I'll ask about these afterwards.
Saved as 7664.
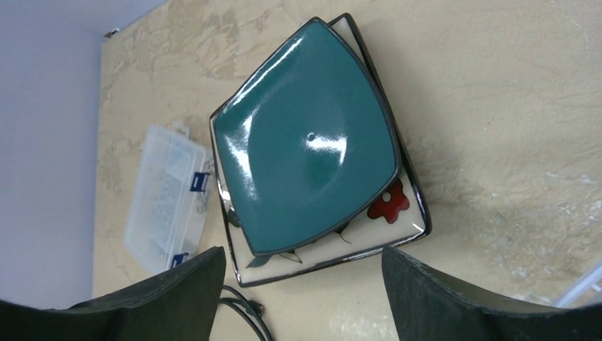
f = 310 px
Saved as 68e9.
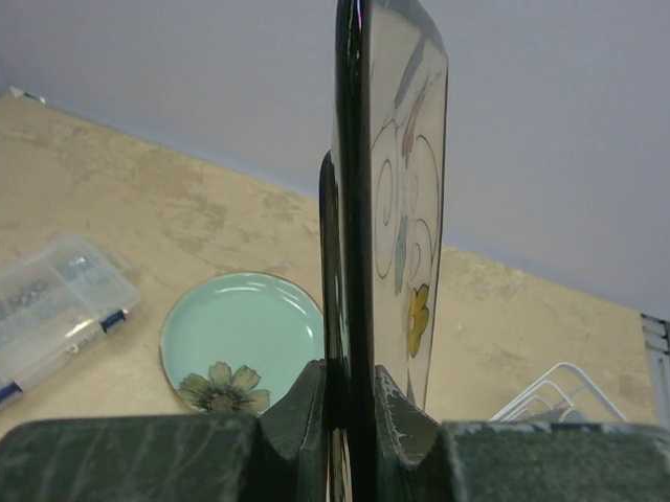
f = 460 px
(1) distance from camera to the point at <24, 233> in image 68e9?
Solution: Roughly 0.619 meters
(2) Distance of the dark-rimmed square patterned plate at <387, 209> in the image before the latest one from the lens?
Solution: Roughly 0.244 meters
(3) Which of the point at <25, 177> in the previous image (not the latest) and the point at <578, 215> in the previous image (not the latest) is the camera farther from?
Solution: The point at <25, 177> in the previous image (not the latest)
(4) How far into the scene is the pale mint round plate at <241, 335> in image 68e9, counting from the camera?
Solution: Roughly 0.565 meters
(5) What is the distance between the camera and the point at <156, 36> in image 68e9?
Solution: Roughly 0.640 meters
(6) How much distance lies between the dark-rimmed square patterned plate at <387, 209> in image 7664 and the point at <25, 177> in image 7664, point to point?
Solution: Roughly 0.697 meters
